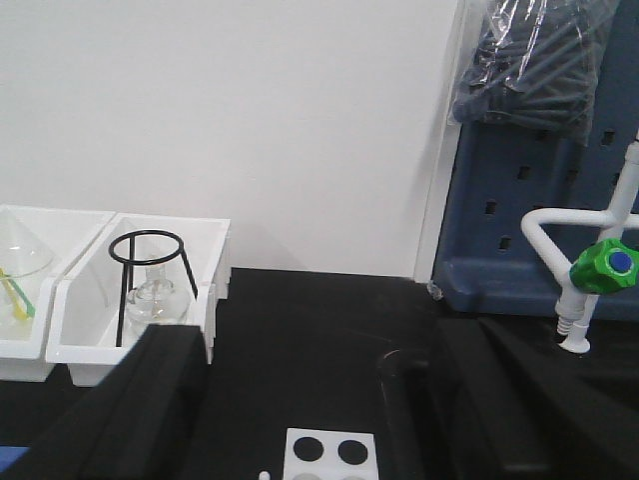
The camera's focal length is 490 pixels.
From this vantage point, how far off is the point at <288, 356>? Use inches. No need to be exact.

Estimated at 24 in.

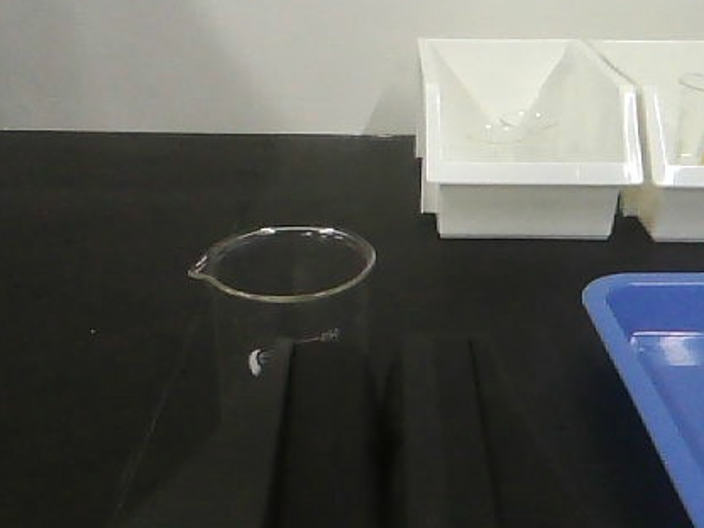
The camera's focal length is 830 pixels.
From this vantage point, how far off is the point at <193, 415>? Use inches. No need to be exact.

Estimated at 17 in.

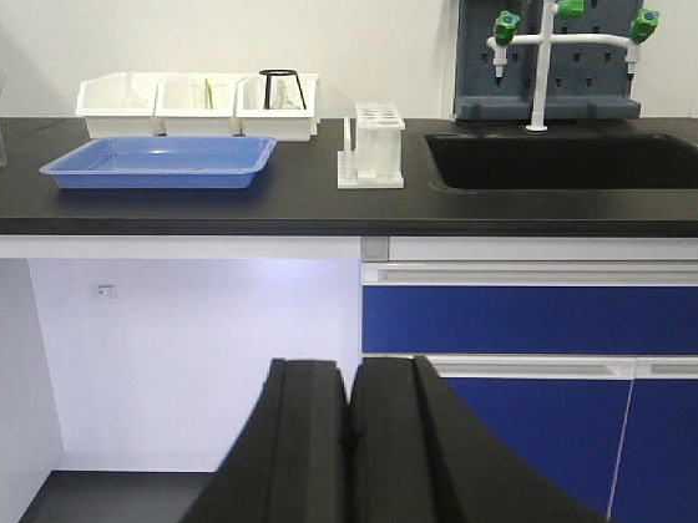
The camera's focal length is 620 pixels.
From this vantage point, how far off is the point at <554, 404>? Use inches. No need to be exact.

Estimated at 36 in.

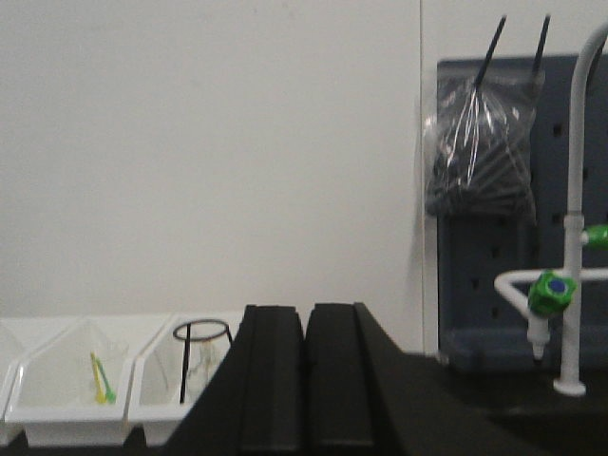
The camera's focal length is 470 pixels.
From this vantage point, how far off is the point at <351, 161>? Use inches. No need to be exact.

Estimated at 33 in.

